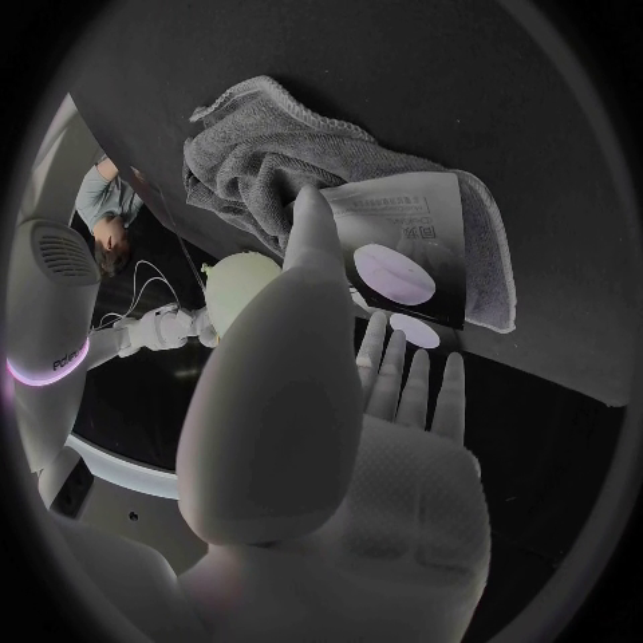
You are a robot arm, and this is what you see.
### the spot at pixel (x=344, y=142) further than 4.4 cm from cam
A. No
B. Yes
B

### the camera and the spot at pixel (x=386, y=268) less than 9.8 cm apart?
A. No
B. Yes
A

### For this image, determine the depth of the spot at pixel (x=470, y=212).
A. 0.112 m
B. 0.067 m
B

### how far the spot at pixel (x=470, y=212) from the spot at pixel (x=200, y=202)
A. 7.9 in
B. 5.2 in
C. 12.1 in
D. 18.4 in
A

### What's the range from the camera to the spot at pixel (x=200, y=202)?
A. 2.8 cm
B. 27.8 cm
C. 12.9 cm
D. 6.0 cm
C

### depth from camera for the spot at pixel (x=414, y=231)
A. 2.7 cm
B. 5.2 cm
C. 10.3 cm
C

